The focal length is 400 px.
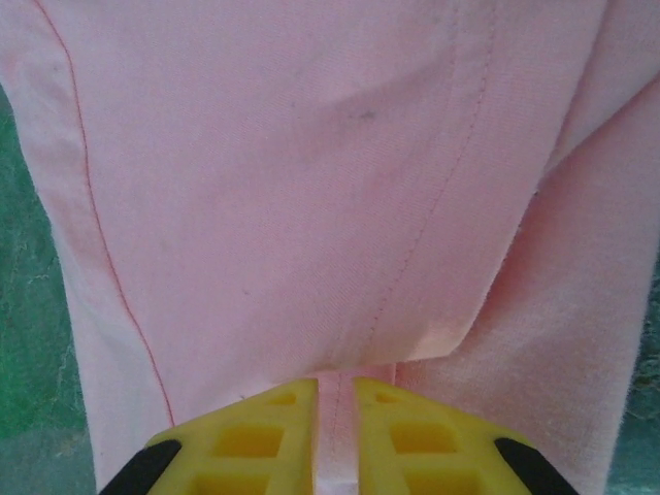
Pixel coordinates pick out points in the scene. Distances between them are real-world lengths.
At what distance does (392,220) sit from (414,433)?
0.049m

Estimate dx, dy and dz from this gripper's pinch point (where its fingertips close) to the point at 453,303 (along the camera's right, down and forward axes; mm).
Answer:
(28, -21, 4)

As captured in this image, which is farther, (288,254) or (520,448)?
(288,254)

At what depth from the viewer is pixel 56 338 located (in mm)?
231

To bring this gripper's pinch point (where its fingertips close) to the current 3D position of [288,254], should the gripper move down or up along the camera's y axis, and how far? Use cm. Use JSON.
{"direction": "up", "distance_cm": 3.2}

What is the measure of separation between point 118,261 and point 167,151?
0.171 ft

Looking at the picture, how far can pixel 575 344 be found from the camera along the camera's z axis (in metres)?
0.088

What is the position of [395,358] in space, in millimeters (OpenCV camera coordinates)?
(16, 30, 105)

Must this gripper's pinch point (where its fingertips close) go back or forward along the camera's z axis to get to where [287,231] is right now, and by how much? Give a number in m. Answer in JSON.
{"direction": "forward", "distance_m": 0.022}

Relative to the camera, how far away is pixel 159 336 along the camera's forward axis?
154 millimetres

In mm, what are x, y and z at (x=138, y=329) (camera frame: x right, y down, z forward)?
(-78, 34, 161)

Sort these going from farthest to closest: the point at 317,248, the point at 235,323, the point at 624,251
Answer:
the point at 235,323 > the point at 317,248 > the point at 624,251

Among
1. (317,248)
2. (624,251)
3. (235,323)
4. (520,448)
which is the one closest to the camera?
(520,448)

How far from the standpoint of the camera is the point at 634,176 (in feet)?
0.260

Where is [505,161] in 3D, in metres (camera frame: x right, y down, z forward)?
(0.037, -0.018, 0.087)

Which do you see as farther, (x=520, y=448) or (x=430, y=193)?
(x=430, y=193)

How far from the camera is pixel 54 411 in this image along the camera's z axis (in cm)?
25.3

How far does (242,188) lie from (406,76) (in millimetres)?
57

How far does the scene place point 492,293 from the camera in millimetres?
94

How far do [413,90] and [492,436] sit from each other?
72mm

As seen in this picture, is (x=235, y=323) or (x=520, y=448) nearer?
(x=520, y=448)

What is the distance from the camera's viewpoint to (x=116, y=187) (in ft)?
0.488

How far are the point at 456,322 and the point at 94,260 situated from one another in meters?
0.140

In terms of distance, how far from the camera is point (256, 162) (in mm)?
115

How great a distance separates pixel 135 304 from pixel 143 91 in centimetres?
8.0

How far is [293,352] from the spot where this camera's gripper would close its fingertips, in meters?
0.028

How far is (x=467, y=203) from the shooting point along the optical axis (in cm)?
9.2
